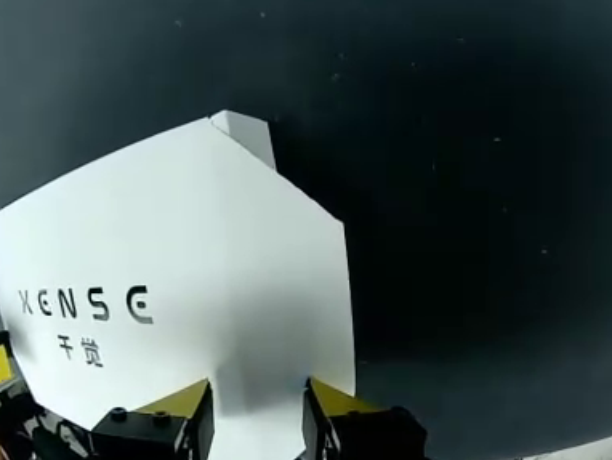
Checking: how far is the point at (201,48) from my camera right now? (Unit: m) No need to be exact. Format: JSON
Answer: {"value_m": 0.14}
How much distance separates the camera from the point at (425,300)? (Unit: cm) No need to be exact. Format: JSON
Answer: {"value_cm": 13}
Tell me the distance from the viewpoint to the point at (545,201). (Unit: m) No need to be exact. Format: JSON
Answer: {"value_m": 0.11}
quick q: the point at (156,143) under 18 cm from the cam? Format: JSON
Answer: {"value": true}
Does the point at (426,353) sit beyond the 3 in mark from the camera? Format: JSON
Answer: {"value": true}
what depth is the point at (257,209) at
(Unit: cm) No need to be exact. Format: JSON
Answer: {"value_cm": 10}
